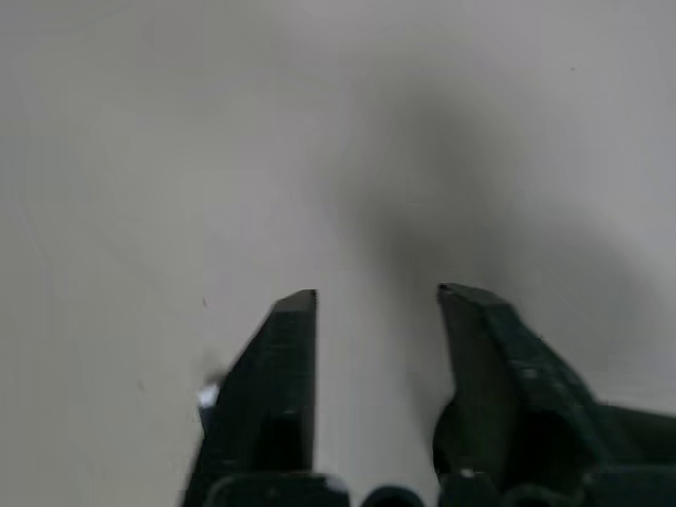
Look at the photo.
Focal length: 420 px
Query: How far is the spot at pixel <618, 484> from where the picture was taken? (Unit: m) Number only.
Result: 0.058
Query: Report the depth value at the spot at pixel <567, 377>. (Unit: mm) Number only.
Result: 68
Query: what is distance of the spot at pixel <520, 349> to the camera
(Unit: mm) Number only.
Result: 71
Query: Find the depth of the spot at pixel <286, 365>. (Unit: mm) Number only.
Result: 70
